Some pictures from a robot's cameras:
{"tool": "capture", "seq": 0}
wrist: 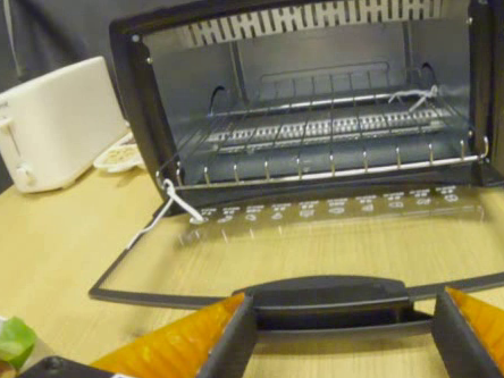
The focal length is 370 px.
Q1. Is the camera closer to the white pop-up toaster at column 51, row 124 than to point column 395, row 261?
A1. no

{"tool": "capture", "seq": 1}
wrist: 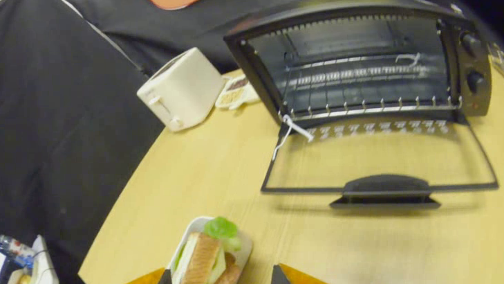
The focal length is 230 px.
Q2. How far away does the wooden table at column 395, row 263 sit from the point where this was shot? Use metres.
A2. 0.159

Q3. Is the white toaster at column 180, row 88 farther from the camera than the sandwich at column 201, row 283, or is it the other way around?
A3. white toaster

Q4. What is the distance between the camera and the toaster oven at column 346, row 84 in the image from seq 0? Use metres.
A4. 0.453

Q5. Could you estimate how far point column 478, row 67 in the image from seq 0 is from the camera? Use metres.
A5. 0.198

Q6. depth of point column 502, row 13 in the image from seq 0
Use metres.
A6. 0.167

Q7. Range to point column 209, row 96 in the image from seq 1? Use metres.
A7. 0.524

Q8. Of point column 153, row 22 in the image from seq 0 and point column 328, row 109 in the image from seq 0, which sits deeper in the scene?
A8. point column 328, row 109 in the image from seq 0

